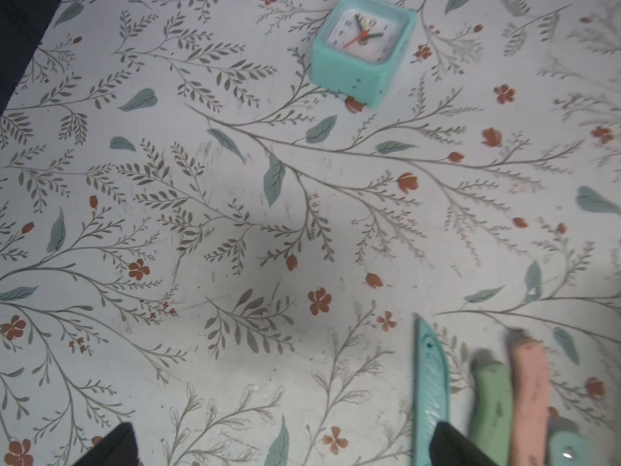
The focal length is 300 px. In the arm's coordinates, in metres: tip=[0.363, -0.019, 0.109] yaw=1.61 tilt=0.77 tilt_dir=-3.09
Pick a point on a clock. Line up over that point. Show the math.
Clock: pixel (367, 28)
Going straight down, the gripper lands at: (284, 402)
Error right in the image ≈ 0.064 m
Error up in the image ≈ 0.243 m
Image right, in the arm's axes = (cos(yaw), sin(yaw)) = (cos(1.61), sin(1.61)) = (-0.039, 0.999)
Image up, in the arm's axes = (-sin(yaw), cos(yaw)) = (-0.999, -0.039)
Move = error right × image right + error up × image up = 0.064 × (-0.039, 0.999) + 0.243 × (-0.999, -0.039) = (-0.245, 0.054) m
Goal = tip + move = (0.363, -0.019) + (-0.245, 0.054) = (0.118, 0.035) m
Length of the move = √((-0.245)² + 0.054²) = 0.251 m
Lined up before moving (within 0.02 m)? 0.251 ≥ 0.02, so no
